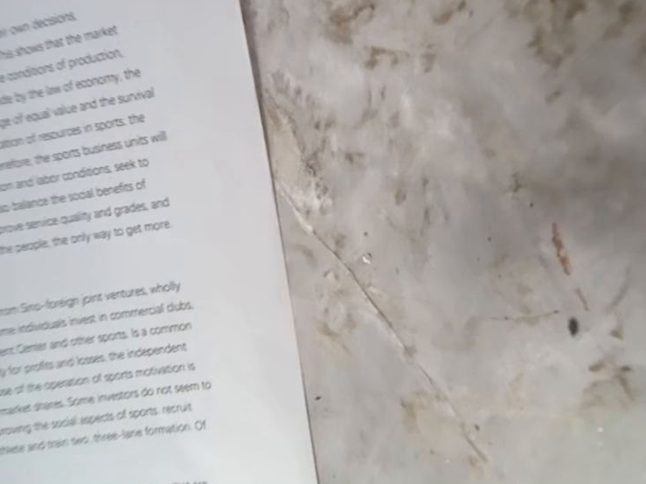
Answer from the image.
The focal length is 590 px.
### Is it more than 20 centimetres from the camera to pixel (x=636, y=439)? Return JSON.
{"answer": false}

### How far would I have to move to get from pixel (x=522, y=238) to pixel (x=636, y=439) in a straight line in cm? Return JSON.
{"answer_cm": 4.2}

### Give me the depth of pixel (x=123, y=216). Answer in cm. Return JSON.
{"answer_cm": 20.9}

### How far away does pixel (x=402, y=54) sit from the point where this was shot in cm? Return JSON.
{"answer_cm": 13.7}

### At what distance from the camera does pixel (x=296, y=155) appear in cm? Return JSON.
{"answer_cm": 18.0}

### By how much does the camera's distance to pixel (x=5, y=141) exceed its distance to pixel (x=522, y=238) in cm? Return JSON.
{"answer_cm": 10.8}

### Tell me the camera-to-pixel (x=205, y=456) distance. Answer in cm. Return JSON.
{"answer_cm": 20.7}

